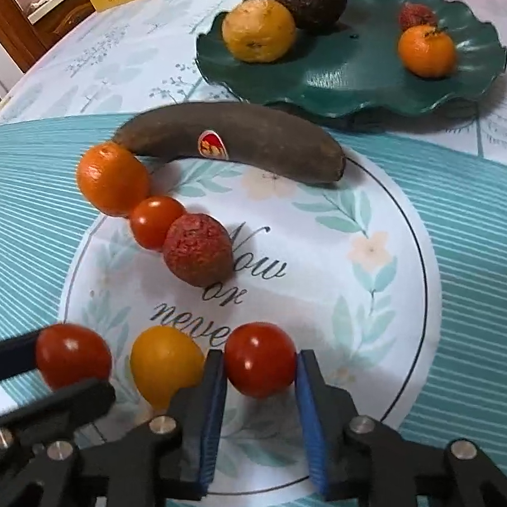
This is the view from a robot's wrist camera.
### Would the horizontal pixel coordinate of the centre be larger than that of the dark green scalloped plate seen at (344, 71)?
no

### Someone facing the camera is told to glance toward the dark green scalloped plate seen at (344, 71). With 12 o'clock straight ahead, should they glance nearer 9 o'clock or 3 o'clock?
9 o'clock

